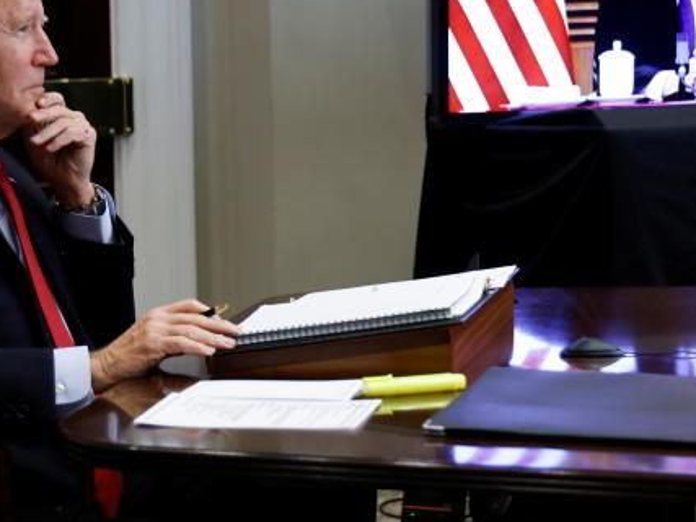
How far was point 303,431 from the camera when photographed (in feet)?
4.50

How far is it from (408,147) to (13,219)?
2.21 metres

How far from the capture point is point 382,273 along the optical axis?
4.09 meters

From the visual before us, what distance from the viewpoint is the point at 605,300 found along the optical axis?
2.09 m

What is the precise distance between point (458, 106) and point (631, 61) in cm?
40

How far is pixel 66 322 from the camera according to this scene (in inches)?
76.4

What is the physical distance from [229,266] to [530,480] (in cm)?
295

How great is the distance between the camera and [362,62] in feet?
13.0

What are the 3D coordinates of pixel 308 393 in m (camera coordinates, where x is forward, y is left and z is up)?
(1.51, 0.04, -0.13)

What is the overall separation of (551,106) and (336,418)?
212 centimetres

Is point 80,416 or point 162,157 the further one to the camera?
point 162,157

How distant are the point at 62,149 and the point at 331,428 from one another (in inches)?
32.3

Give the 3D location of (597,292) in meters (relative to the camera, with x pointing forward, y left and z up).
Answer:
(2.17, -0.34, -0.04)

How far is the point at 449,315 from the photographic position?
1.57m

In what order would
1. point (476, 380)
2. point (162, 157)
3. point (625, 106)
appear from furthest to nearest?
1. point (162, 157)
2. point (625, 106)
3. point (476, 380)

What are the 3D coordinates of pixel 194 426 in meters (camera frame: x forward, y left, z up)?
(1.40, 0.14, -0.15)

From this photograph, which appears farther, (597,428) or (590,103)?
(590,103)

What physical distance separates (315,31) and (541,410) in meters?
2.67

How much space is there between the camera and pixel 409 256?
4.08m

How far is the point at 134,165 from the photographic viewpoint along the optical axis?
12.9 feet

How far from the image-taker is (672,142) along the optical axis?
10.5ft

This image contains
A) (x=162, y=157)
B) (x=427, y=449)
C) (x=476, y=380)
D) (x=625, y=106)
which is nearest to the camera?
(x=427, y=449)

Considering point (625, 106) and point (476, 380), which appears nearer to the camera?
point (476, 380)
